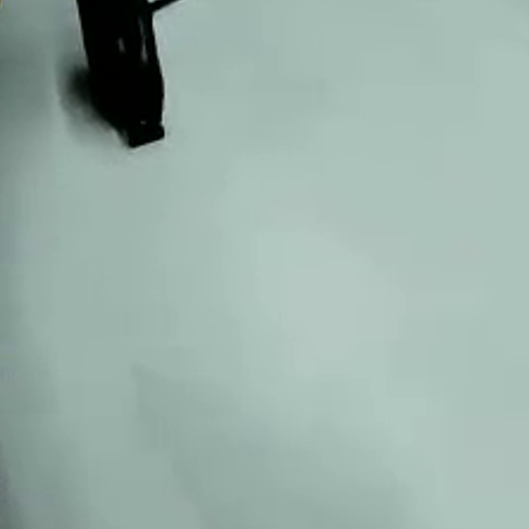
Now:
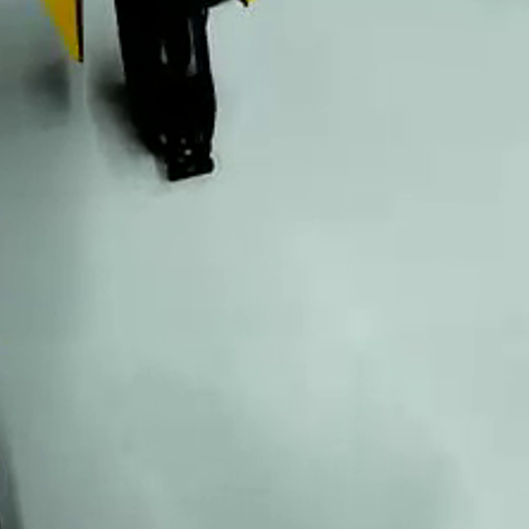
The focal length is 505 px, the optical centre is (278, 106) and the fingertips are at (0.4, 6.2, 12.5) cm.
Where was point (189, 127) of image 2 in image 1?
[144, 111]
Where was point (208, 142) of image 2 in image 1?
[163, 117]
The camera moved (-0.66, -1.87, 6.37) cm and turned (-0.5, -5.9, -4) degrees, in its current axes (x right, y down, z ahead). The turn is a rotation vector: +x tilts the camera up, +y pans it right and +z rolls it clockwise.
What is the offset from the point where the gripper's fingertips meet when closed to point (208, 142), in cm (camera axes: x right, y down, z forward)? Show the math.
In image 1: (163, 117)
Lens distortion: small
Without the rotation = (163, 117) rotated by (0.5, 5.9, 4) degrees = (216, 106)
Shift in y = 106 − 142 = -36 px
Pixels from centre = 106 − 106 = 0 px
Depth = (focal length × move down − pixels from centre × move ahead) / shift = (505 × (-1.87) − 0 × 6.37) / (-36) = (-944.35 − 0) / (-36) = -944.35 / (-36) = 26.2 cm
Right of the camera = (x − centre x) × depth / focal length = (208 − 278) × 26.2 / 505 = -3.6 cm
Down from the camera = (y − centre y) × depth / focal length = (142 − 106) × 26.2 / 505 = 1.9 cm
Offset = (right, down, depth) − fingertips = (-3.6, 1.9, 26.2) − (0.4, 6.2, 12.5) = (-4.0, -4.3, 13.7) cm
Between the fingers? no
